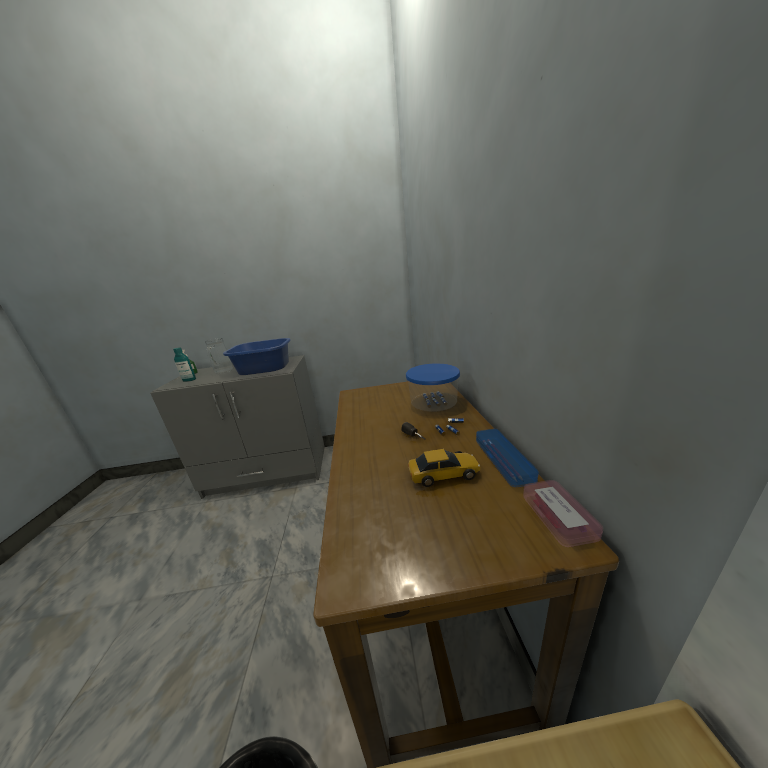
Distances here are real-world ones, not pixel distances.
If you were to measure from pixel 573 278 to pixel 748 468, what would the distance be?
1.119 ft

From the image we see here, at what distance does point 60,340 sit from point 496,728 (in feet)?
9.467

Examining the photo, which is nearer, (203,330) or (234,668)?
(234,668)

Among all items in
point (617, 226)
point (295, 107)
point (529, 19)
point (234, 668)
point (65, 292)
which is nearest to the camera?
point (617, 226)

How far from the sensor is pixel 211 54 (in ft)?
4.552

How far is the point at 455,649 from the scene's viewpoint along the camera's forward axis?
966mm

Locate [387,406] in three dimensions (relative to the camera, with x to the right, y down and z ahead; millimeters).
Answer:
(14, 90, 1075)

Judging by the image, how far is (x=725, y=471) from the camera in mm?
306

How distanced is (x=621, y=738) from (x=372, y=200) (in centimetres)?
210.1

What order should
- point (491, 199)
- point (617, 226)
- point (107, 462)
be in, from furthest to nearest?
point (107, 462) → point (491, 199) → point (617, 226)

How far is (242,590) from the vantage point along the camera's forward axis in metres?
1.239

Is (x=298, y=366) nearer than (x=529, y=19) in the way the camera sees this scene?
No

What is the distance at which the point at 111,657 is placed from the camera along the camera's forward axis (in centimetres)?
105.4

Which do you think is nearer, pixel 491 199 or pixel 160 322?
pixel 491 199

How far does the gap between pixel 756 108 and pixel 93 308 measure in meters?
2.667

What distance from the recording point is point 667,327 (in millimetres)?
344

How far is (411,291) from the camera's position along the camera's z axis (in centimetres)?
185.1

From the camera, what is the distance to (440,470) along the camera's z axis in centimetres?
64.5

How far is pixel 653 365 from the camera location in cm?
36.7

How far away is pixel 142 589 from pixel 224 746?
83.5 centimetres

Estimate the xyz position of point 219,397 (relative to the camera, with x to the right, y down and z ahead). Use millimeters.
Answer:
(-963, 79, 1582)

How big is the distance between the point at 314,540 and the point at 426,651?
71.6cm

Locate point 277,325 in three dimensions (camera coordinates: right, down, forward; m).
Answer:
(-0.745, -0.409, 1.889)
